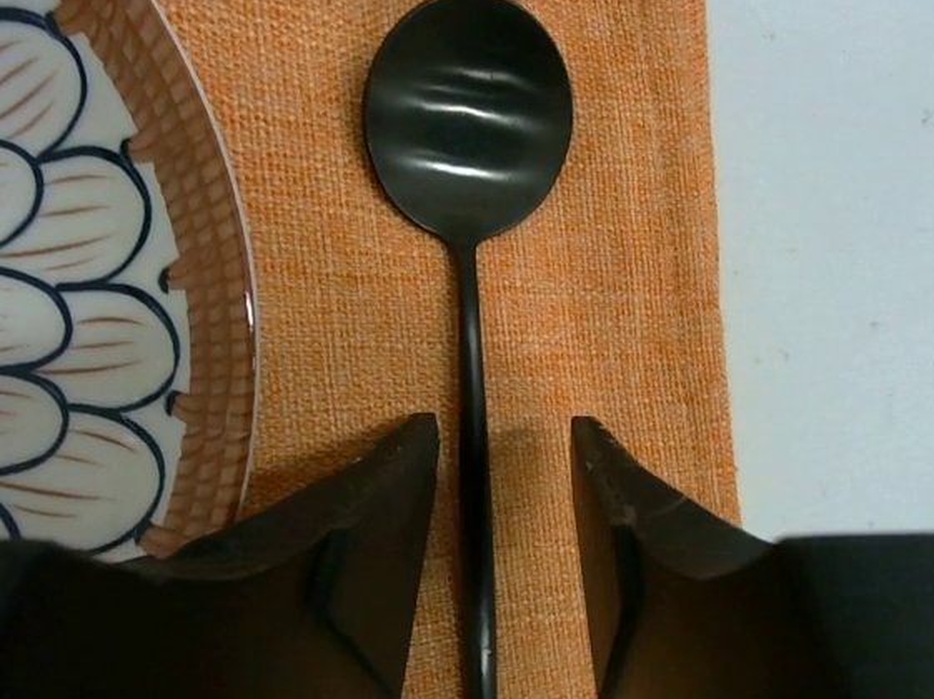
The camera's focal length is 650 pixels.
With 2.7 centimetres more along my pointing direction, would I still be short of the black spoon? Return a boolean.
true
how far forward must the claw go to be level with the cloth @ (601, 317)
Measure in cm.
3.2 centimetres
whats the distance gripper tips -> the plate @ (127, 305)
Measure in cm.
7.9 centimetres
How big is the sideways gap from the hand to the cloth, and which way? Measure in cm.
2.3 centimetres to the right
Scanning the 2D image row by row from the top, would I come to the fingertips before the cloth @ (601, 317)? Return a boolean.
false
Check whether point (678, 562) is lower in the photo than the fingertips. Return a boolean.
true
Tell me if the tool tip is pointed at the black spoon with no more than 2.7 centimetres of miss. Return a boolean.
false
